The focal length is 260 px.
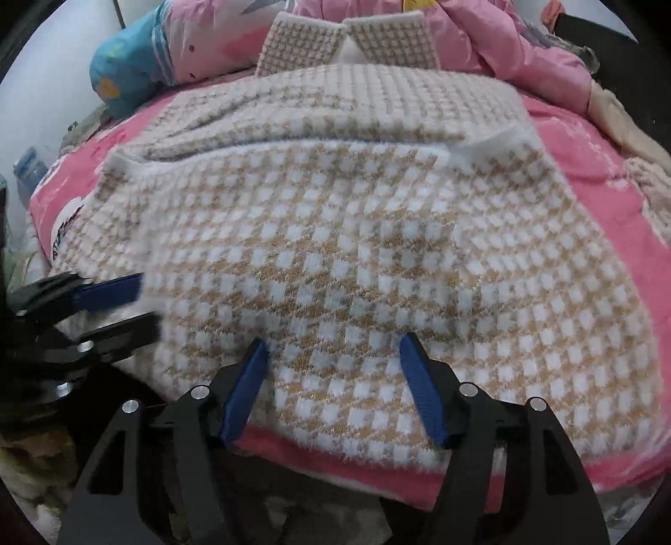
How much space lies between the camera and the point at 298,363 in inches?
4.10

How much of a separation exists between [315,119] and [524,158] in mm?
132

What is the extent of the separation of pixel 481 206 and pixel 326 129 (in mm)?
100

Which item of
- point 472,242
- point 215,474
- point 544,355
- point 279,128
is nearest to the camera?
point 215,474

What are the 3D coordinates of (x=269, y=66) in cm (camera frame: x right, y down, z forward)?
(-8.6, -29.0, 25.8)

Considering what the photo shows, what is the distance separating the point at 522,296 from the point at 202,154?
22.0 cm

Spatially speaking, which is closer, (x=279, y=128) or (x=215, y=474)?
(x=215, y=474)

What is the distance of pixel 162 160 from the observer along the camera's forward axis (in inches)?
6.96

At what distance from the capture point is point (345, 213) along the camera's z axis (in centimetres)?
12.4

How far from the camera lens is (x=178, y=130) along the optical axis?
19.5 cm

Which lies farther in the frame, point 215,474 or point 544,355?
point 544,355

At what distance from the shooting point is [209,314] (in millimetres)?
115

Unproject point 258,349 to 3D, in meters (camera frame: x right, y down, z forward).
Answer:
(-0.030, 0.029, 0.100)

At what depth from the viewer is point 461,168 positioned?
127mm

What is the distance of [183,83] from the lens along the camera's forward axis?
1.595ft

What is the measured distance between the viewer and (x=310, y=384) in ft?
0.327

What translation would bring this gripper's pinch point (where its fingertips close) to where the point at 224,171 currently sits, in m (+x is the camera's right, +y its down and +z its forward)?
(-0.066, -0.101, 0.007)

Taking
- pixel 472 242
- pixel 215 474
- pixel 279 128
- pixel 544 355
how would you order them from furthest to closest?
pixel 279 128, pixel 472 242, pixel 544 355, pixel 215 474

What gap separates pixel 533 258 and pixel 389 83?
195 mm

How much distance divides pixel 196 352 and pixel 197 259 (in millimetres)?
49

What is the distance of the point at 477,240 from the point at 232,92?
247 mm

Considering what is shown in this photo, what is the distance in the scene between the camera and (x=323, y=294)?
112 mm

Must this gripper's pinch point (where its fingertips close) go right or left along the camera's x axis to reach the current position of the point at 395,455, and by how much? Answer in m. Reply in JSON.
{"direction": "right", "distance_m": 0.024}

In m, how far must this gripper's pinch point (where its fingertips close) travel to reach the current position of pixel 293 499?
0.578

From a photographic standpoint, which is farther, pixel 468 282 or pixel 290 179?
pixel 290 179

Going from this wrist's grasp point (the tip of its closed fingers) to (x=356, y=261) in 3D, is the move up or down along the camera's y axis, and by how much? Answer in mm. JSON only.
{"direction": "up", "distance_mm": 44}

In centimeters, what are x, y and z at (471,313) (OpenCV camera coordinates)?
(6.1, 1.6, 10.2)
